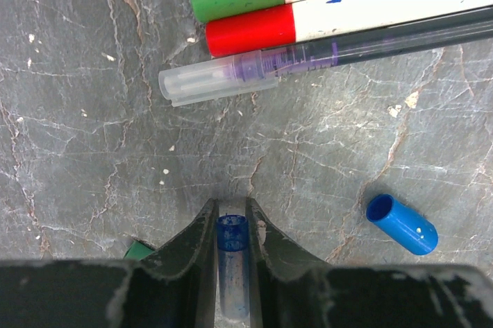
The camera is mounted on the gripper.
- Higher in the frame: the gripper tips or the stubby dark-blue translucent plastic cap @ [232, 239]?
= the gripper tips
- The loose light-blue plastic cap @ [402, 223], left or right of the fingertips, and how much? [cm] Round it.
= right 7
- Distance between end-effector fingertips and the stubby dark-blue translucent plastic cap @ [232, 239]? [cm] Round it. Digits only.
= 3
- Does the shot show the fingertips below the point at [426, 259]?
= no
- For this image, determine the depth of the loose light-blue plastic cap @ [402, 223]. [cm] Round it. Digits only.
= 13
